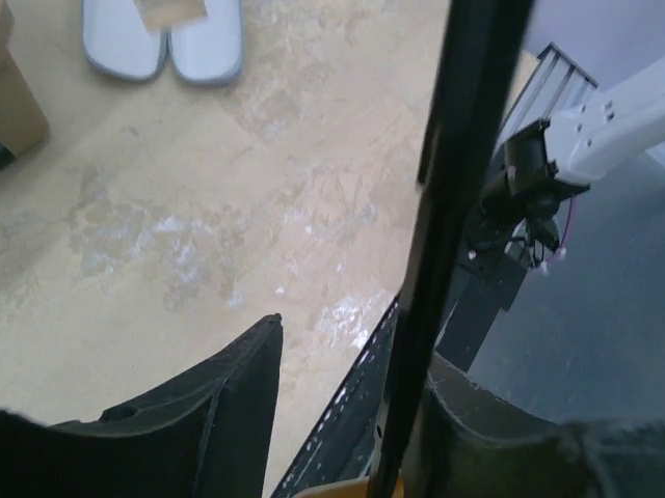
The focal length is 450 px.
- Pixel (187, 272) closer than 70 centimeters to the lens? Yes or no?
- yes
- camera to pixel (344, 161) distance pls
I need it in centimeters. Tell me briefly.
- From the viewpoint of this photo, pixel (344, 161) is 53 centimeters away.
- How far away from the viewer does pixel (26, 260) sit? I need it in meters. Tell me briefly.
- Pixel (26, 260) appears at a camera distance of 0.43 meters.
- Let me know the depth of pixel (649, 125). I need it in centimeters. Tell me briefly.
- From the viewpoint of this photo, pixel (649, 125) is 33 centimeters away.
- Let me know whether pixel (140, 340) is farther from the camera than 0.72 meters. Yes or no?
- no
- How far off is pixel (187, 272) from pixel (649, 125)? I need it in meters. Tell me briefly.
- Pixel (649, 125) and pixel (187, 272) are 0.43 meters apart.
